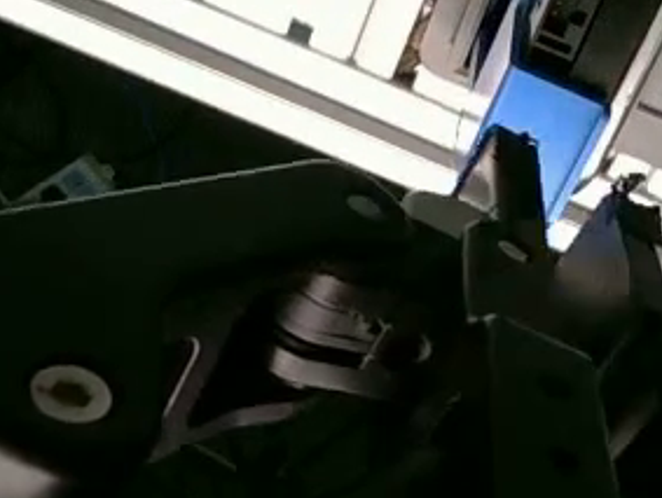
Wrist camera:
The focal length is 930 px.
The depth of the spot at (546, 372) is 9 cm.
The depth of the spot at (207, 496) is 154 cm.
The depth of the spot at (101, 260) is 9 cm.
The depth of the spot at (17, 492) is 7 cm.
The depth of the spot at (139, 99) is 126 cm.
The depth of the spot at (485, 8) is 30 cm.
